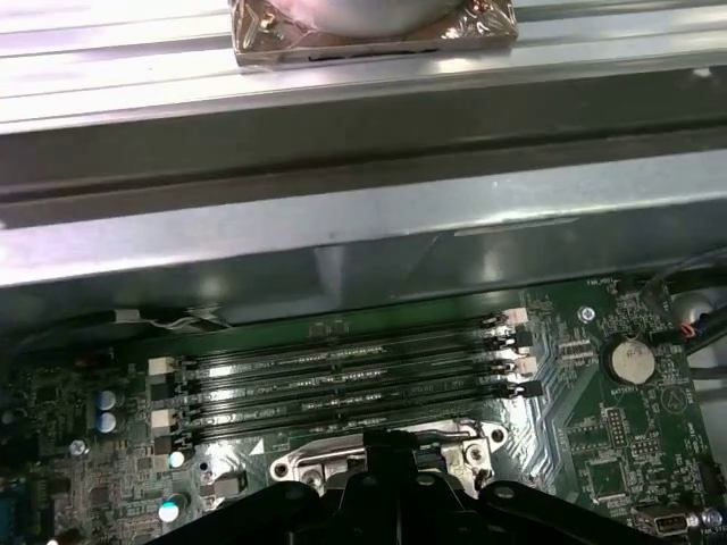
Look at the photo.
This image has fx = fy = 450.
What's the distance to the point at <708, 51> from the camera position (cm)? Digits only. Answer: 26.4
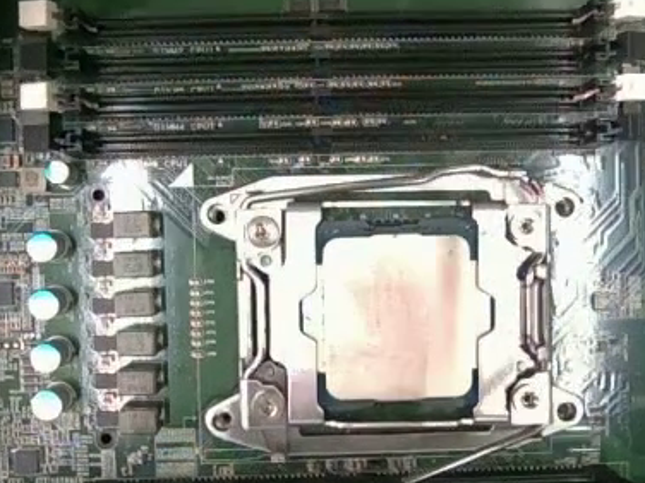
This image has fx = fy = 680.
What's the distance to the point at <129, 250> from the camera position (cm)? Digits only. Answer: 18.2
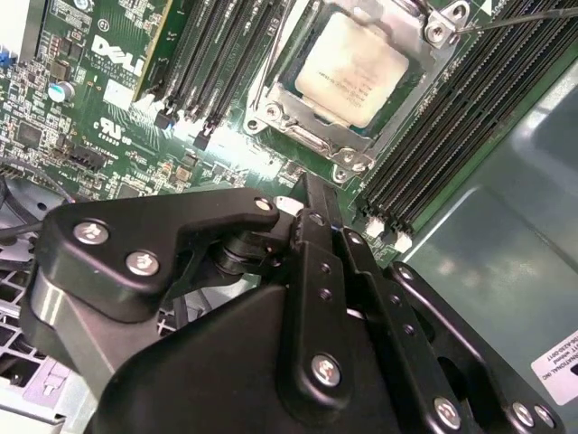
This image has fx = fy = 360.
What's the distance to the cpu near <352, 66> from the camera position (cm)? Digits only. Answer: 16.7
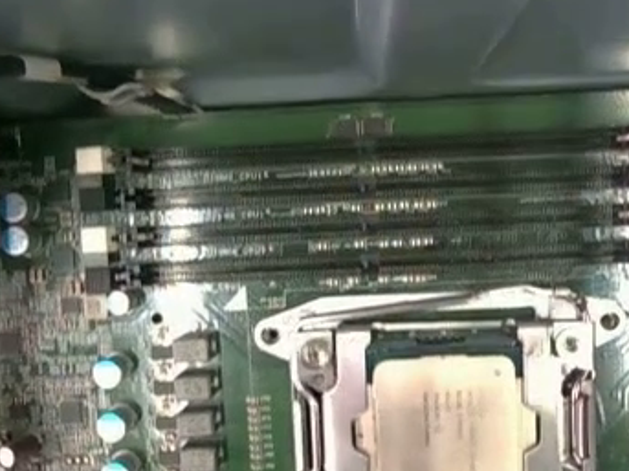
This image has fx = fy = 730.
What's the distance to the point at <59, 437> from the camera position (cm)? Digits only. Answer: 21.1
